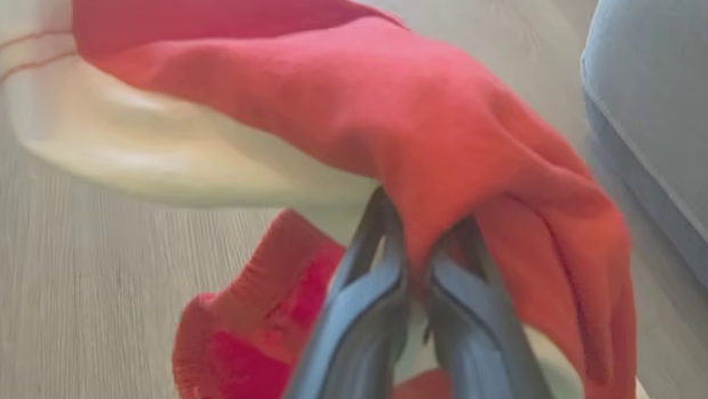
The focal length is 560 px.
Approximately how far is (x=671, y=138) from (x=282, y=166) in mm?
492

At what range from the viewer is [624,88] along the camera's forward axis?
533mm

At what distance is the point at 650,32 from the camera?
47.6 centimetres

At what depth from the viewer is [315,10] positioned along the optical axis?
0.377 ft

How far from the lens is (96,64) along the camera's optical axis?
11.1 centimetres

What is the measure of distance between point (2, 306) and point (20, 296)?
0.016 meters

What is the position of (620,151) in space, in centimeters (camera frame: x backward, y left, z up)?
(-58.8, -29.3, 5.1)

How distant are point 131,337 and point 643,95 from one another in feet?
1.788

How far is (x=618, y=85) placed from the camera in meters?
0.543

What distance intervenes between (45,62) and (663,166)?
1.761ft

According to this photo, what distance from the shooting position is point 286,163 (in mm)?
106

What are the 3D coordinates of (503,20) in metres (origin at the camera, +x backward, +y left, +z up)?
(-0.867, -0.240, 0.290)

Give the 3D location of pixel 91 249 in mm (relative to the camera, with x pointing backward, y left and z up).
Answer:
(-644, 274, -50)

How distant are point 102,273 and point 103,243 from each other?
3.7cm

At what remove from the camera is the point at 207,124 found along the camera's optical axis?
0.108 meters

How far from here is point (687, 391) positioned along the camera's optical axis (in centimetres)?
52.1

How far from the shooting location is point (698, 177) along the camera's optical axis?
1.536ft

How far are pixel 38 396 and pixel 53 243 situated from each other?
0.531 ft
